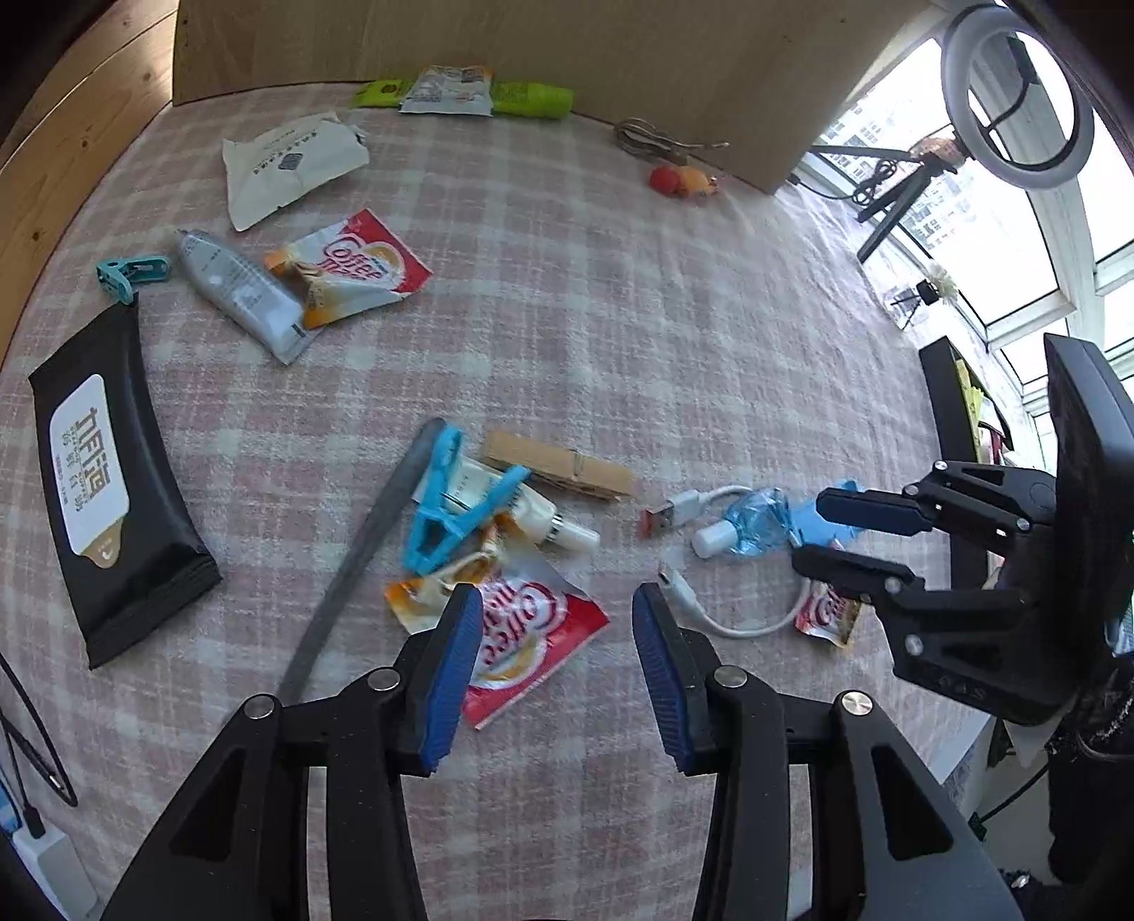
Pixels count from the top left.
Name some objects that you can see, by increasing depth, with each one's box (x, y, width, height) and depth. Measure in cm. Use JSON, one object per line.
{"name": "white packet", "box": [177, 230, 143, 135], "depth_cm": 13.4}
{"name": "blue plastic clip", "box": [403, 426, 126, 149], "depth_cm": 14.2}
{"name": "red coffee packet", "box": [385, 515, 224, 214], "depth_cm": 14.7}
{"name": "gray stick", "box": [276, 417, 170, 289], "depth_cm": 14.8}
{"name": "small white tube", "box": [414, 455, 186, 97], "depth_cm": 15.6}
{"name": "red coffee packet", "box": [264, 209, 168, 120], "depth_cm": 15.8}
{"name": "white USB cable", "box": [658, 561, 154, 78], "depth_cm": 16.6}
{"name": "white USB cable", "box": [641, 484, 112, 53], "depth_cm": 18.1}
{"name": "small blue bottle", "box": [692, 487, 99, 72], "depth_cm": 18.7}

